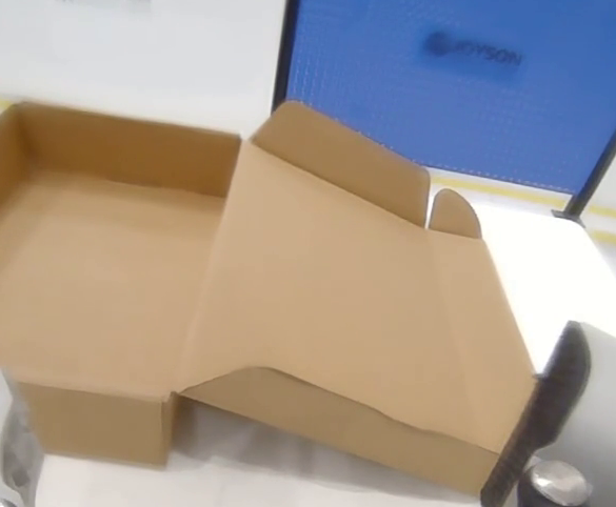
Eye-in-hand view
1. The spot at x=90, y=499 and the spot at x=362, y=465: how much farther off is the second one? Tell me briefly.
Around 0.05 m deeper.
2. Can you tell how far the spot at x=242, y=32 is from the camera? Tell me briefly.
About 2.22 m from the camera.
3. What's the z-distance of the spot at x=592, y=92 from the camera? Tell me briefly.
The spot at x=592, y=92 sits about 2.34 m away.
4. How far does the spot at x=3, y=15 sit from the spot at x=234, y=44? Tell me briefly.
Straight line: 0.97 m.
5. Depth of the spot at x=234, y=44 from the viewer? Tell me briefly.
2.25 m.
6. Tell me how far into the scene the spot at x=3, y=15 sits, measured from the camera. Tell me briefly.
Roughly 2.21 m from the viewpoint.
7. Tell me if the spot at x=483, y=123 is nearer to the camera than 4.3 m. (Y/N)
Y
